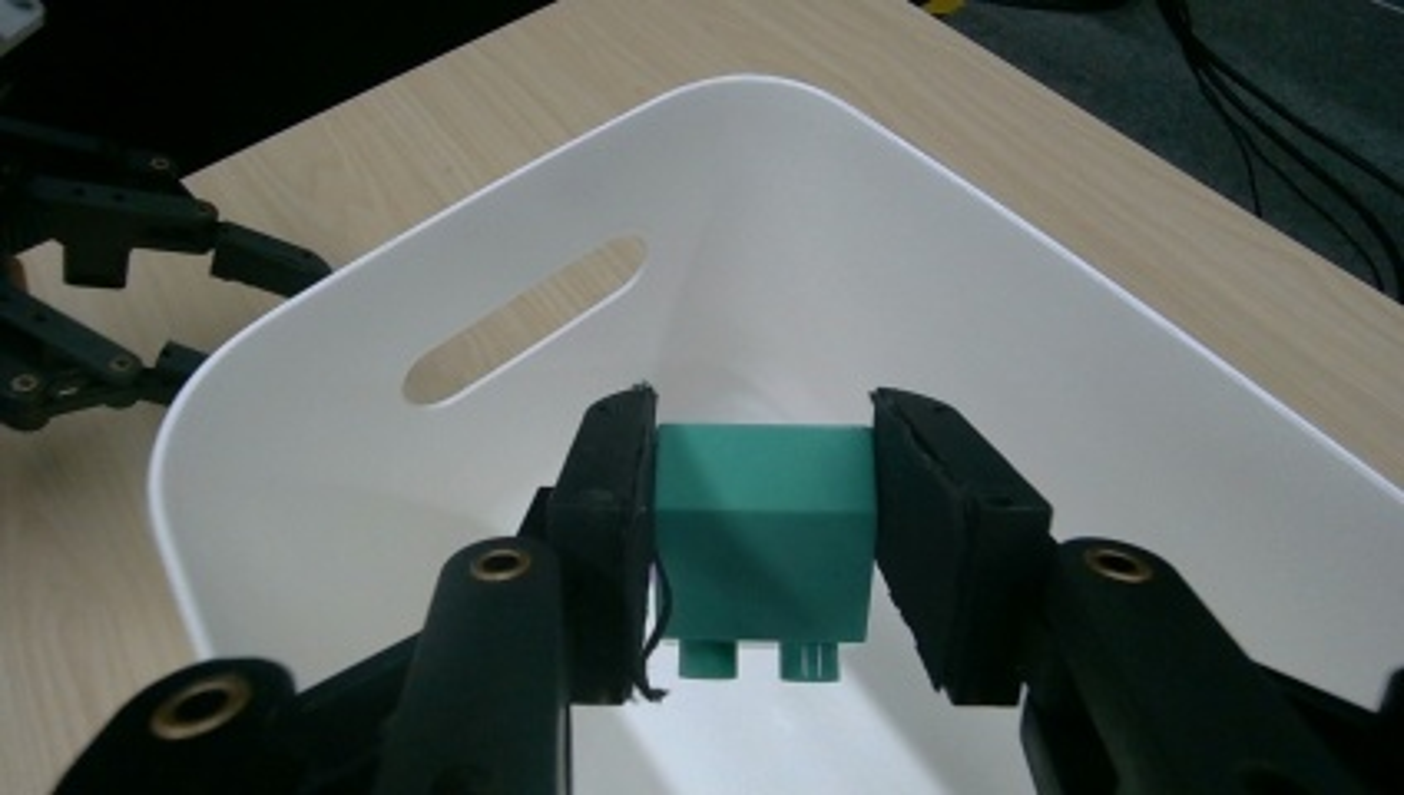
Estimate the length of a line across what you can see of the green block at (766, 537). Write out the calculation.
True span ≈ 2.9 cm
Edges: (766, 425), (766, 640)
Span in pixels = 640 - 425 = 215 px
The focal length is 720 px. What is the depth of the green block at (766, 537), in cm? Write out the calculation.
Depth = focal length · true span / span in pixels = 720 · 2.9 / 215 = 9.7 cm
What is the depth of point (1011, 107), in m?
0.40
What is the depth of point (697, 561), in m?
0.09
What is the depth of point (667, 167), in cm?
20.4
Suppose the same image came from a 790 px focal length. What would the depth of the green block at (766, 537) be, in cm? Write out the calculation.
Depth = focal length · true span / span in pixels = 790 · 2.9 / 215 = 10.7 cm
